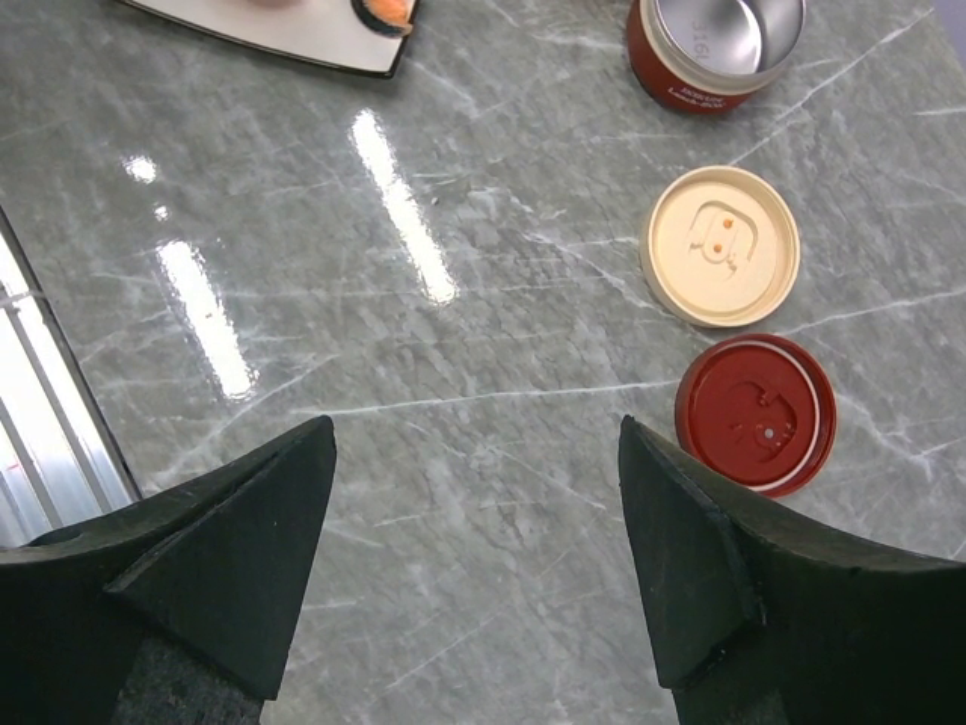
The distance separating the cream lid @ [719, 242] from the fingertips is 35.2 centimeters.
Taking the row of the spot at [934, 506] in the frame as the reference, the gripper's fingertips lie above it.
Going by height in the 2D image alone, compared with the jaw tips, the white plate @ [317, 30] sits higher.
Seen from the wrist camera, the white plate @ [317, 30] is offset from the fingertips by 11.7 centimeters to the left.
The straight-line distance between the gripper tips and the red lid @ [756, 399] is 34.7 centimeters.
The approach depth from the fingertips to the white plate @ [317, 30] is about 34.2 centimeters.
